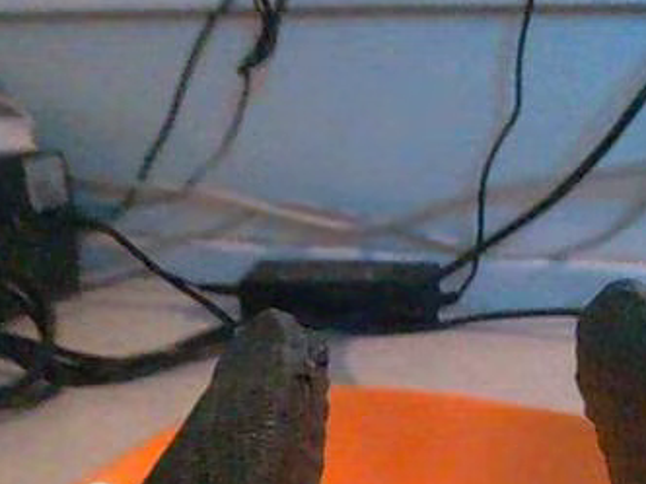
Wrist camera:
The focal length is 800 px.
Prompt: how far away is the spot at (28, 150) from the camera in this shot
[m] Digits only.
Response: 0.563

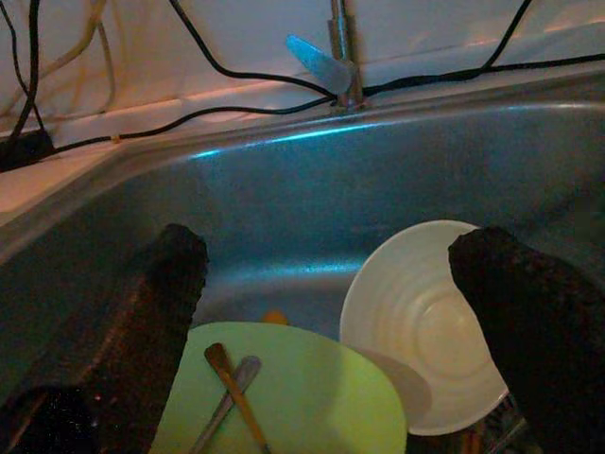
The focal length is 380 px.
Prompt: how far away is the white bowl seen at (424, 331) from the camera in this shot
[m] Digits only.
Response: 0.309

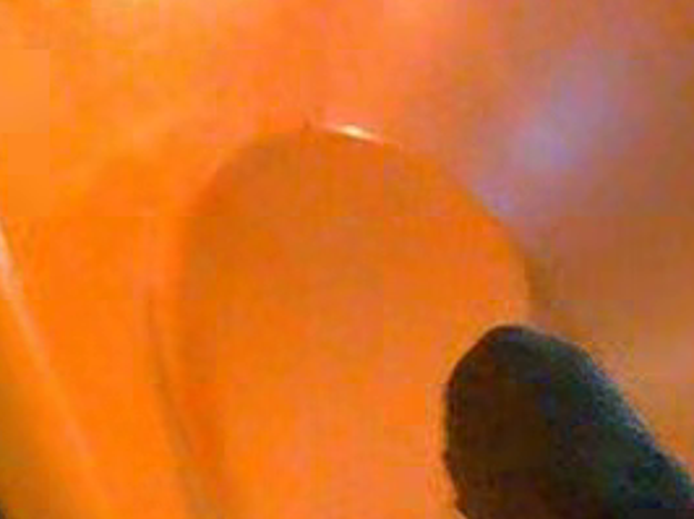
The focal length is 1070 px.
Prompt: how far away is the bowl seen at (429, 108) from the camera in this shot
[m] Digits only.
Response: 0.183

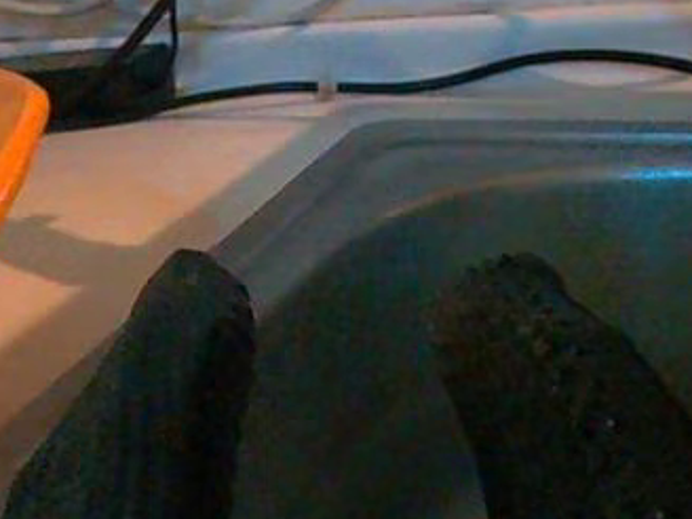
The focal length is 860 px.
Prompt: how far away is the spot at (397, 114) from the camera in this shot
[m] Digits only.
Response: 0.411

